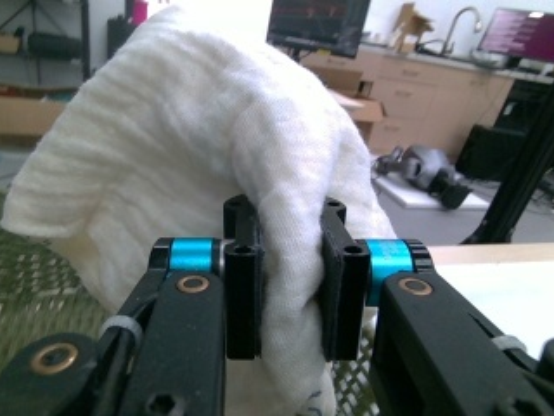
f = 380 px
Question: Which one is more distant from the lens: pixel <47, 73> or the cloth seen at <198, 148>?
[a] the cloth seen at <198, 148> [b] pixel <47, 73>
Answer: b

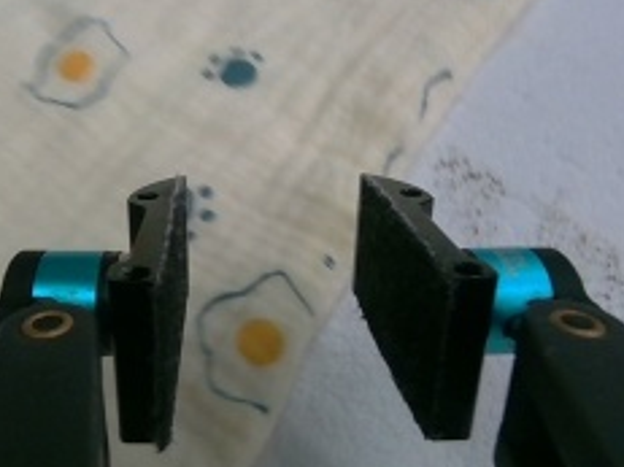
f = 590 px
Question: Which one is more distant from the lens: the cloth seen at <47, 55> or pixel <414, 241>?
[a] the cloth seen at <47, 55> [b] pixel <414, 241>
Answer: a

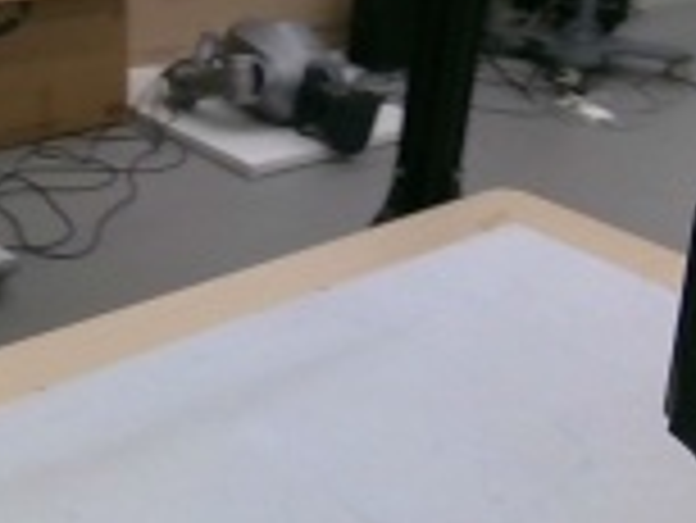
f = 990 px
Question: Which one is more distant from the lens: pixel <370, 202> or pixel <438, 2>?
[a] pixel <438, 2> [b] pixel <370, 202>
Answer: b

